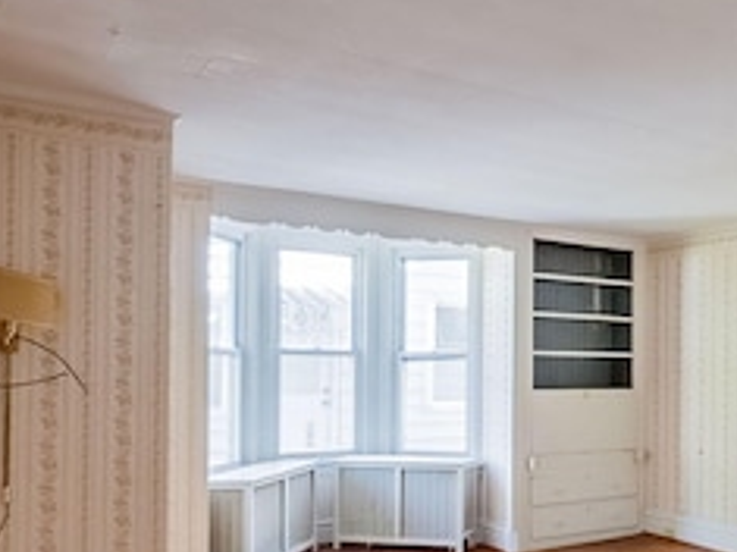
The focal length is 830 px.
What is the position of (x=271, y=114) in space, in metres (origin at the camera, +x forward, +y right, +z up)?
(3.84, -0.35, 0.66)

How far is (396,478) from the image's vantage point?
6384 mm

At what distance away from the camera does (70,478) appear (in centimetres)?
386

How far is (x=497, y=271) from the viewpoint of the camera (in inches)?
247

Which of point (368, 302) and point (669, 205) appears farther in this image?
point (368, 302)

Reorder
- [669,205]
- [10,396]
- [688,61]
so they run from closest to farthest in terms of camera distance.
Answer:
[688,61] → [10,396] → [669,205]

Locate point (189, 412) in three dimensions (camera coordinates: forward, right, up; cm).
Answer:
(520, -95, -81)

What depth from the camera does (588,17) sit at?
8.17ft

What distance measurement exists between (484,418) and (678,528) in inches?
69.7

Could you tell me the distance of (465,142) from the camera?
158 inches

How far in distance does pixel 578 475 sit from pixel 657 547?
2.69ft

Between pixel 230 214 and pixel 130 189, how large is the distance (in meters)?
1.22

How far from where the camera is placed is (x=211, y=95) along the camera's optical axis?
368 centimetres

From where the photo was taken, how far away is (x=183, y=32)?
3.04 meters

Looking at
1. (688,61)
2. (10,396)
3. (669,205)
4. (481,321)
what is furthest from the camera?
(481,321)

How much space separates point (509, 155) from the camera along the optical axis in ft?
13.7

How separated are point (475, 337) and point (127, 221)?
10.4ft

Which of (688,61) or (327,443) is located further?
(327,443)

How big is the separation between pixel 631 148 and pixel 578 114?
59 centimetres

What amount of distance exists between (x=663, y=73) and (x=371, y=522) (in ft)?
14.8

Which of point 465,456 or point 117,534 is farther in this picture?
point 465,456

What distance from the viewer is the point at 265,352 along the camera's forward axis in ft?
21.4

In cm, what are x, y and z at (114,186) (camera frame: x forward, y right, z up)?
(402, -99, 35)
